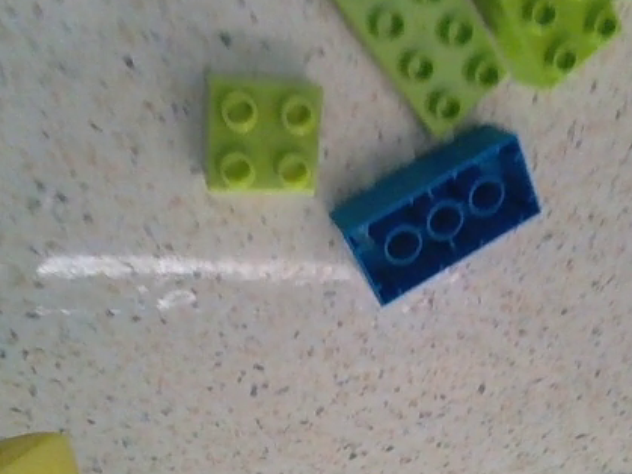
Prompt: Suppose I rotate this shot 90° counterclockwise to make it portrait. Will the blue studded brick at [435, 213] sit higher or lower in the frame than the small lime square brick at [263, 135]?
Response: Higher

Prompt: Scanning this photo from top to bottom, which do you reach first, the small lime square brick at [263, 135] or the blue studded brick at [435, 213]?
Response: The small lime square brick

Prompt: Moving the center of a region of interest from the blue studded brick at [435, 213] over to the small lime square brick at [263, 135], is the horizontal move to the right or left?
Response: Left

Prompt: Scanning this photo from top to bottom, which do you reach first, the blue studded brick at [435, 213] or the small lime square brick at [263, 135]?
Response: The small lime square brick

